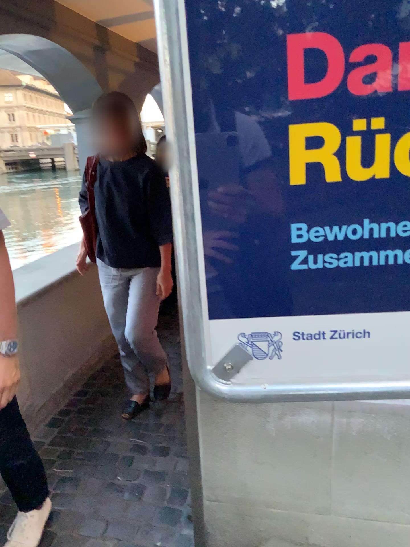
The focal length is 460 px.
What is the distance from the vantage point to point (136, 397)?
242 cm

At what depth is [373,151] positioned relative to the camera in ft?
1.77

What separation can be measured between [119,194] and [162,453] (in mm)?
1220

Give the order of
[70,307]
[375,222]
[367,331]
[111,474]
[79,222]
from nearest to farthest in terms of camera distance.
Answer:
[375,222]
[367,331]
[111,474]
[79,222]
[70,307]

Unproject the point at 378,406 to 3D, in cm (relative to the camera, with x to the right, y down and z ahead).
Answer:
(46, 36, 120)

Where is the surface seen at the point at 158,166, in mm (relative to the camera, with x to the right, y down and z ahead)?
(-211, -460, 2086)

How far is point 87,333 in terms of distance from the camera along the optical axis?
285 centimetres

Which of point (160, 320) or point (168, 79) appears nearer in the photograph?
point (168, 79)

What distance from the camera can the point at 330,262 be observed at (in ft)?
1.91

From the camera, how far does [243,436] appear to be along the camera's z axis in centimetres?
131

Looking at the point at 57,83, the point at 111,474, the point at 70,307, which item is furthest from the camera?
the point at 57,83

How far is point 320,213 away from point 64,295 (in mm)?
2220

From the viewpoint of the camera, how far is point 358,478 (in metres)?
1.26

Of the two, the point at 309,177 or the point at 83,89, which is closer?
the point at 309,177

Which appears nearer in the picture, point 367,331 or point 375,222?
point 375,222

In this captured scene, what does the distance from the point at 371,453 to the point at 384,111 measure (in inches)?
39.8

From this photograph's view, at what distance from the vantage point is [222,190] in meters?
0.56

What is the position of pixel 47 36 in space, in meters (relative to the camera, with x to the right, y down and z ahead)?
(-0.85, -1.25, 2.46)

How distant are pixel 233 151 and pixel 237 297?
19cm

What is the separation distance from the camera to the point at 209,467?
1.37m

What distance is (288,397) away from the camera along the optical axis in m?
0.66

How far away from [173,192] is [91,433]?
1.65 metres

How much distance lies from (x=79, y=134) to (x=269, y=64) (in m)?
3.22
